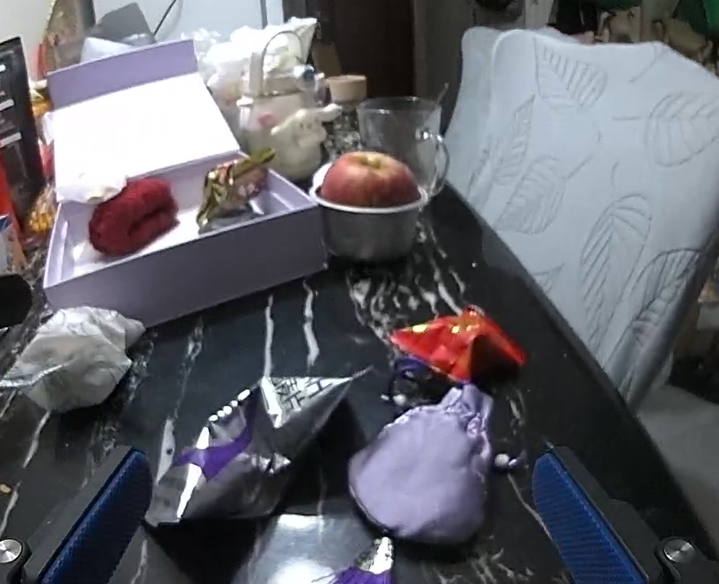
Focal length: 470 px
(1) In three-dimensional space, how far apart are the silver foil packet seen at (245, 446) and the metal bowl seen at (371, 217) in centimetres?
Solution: 20.9
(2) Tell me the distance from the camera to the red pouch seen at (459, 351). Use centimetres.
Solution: 25.4
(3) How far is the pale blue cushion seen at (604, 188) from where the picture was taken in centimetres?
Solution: 44.1
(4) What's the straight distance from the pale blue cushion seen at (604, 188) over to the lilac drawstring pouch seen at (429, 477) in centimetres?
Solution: 39.3
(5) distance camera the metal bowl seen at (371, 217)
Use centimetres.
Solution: 35.1
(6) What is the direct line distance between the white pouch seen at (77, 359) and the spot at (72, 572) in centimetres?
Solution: 20.5
